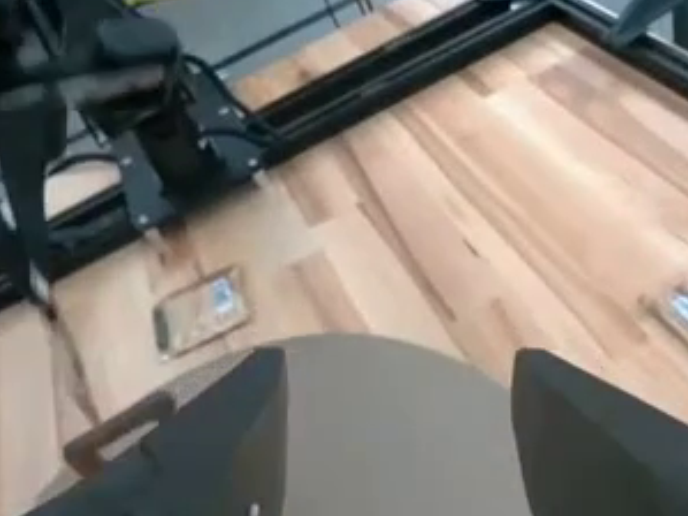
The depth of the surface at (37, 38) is 30.3 cm.
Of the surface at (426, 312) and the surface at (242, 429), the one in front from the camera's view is the surface at (242, 429).
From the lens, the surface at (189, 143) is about 64.8 cm away.
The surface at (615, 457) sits 7.6 cm from the camera.
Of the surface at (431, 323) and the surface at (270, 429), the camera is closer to the surface at (270, 429).
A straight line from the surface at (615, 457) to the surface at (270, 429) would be 3.7 cm long.
